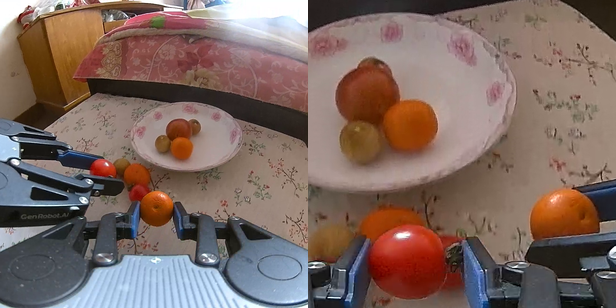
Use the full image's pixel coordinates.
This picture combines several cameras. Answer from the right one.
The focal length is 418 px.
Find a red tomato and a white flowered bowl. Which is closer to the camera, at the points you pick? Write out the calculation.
Red tomato: at (407, 260), depth ≈ 13.7 cm
White flowered bowl: at (476, 75), depth ≈ 30.4 cm
Depths: 13.7 < 30.4
Answer: red tomato
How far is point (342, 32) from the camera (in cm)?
33.0
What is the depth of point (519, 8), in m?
0.399
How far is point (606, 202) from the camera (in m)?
0.169
